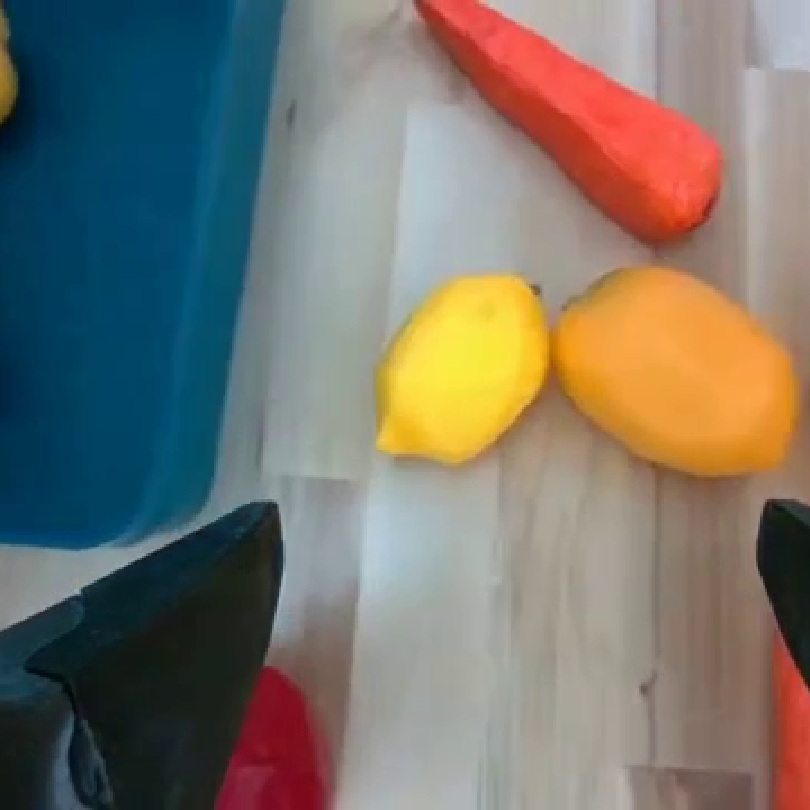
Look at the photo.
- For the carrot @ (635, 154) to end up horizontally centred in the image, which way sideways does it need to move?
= left
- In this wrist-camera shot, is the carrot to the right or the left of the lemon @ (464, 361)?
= right
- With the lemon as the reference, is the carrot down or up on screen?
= up
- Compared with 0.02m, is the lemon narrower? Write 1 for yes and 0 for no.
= 0
